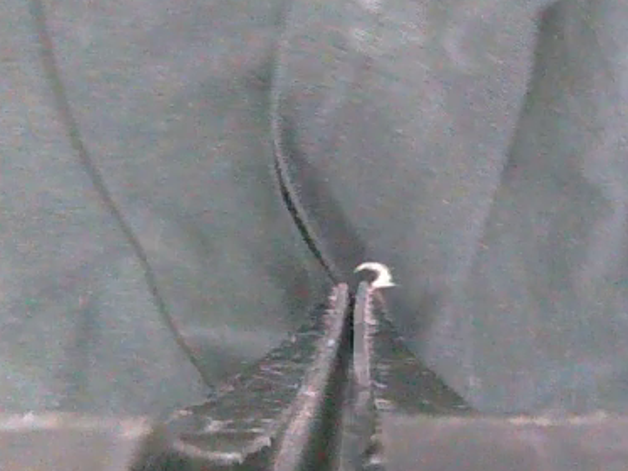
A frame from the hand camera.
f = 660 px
What is the depth value of the spot at pixel (19, 275)?
[a] 0.318 metres
[b] 0.178 metres
[c] 0.055 metres
[d] 0.099 metres
[b]
Could you estimate how far the t-shirt at pixel (160, 73) is from the camera?
[a] 0.162 metres
[b] 0.296 metres
[a]
If I'm looking through this camera, how far away is the spot at pixel (303, 236)?
[a] 0.110 metres
[b] 0.178 metres
[c] 0.068 metres
[b]
Find the depth of the spot at pixel (118, 248).
[a] 0.085 metres
[b] 0.374 metres
[c] 0.178 metres
[c]
